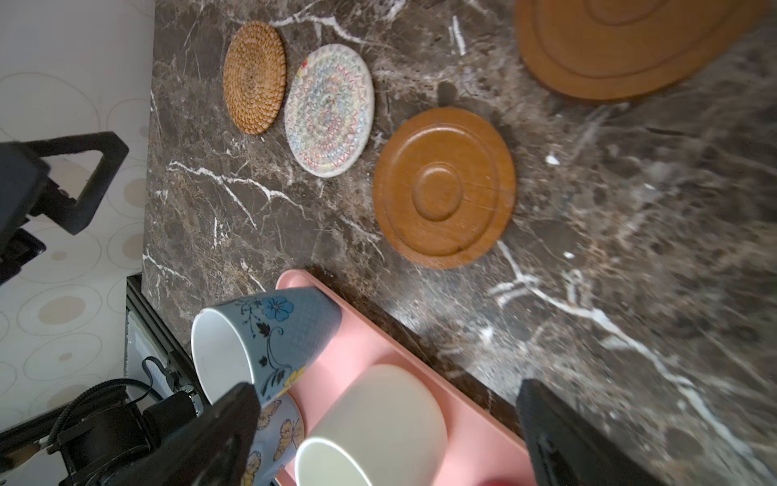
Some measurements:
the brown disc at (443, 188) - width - 107 millimeters
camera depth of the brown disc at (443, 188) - 201 millimeters
